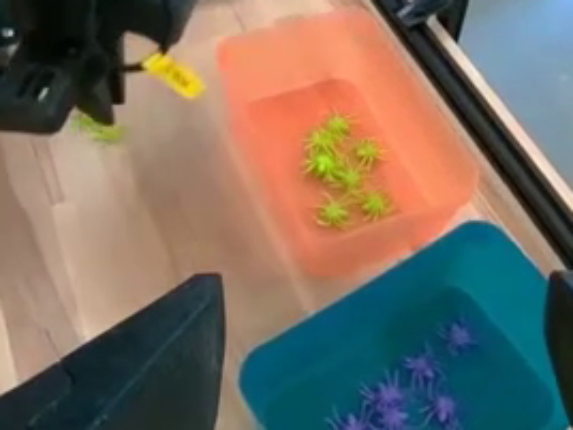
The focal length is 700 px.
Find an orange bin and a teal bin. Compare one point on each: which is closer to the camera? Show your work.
Orange bin: pixel (313, 67), depth ≈ 57.0 cm
Teal bin: pixel (467, 281), depth ≈ 46.5 cm
Compare the depths: 46.5 < 57.0
Closer: teal bin
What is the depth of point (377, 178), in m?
0.523
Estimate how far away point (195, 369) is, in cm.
8.7
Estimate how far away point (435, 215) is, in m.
0.461
